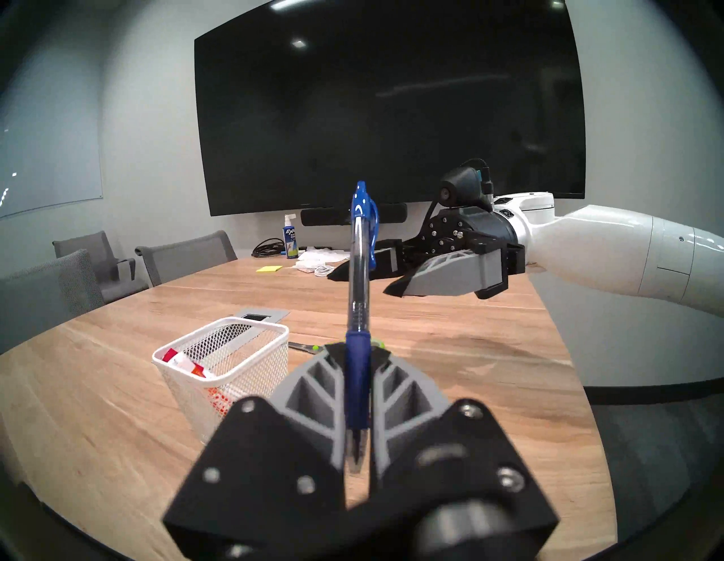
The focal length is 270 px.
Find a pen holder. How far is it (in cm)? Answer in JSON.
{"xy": [251, 327], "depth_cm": 28.4}
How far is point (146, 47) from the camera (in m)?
1.368
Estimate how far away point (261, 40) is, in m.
1.046
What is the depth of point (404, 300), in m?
0.615
